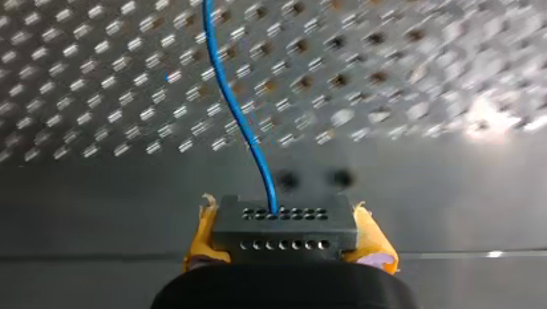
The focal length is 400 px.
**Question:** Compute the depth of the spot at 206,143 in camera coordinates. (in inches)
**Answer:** 9.1 inches

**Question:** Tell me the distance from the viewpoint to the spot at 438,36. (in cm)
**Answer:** 20.5 centimetres

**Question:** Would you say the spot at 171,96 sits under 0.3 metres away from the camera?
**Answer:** Yes

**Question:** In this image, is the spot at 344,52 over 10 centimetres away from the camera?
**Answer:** Yes

